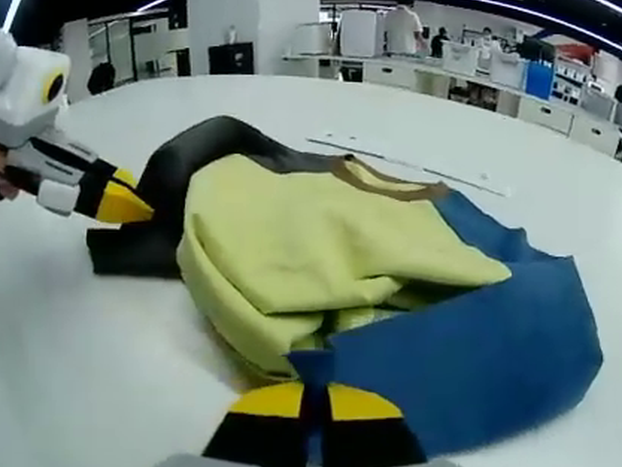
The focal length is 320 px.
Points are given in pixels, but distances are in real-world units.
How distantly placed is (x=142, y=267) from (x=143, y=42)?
22.251ft

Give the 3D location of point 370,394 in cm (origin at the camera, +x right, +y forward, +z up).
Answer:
(2.1, 9.9, -5.7)

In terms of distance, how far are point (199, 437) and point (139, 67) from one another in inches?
273.21

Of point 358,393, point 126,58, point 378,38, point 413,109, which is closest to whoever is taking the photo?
point 358,393

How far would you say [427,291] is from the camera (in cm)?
18.9

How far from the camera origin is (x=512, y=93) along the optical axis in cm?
163.8

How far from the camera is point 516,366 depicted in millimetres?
137

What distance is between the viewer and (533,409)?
11.9cm

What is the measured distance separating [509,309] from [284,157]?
0.290m

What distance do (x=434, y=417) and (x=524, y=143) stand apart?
625 mm

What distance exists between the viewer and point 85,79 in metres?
4.338

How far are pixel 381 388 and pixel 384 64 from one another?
2317 mm

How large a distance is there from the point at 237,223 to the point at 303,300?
0.193 ft

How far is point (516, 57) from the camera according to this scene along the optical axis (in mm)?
1574

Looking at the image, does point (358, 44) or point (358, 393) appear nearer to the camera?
point (358, 393)

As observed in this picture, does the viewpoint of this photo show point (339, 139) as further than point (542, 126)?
No

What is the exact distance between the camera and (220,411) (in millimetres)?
133

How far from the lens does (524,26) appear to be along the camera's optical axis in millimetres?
4019

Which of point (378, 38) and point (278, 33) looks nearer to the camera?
point (378, 38)

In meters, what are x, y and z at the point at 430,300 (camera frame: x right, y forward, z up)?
(0.076, 0.188, -0.043)

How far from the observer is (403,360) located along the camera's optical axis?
0.139m

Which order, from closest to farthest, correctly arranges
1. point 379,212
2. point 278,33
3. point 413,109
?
point 379,212 < point 413,109 < point 278,33

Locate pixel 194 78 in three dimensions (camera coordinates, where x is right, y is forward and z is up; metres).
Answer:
(-0.519, 1.216, 0.697)
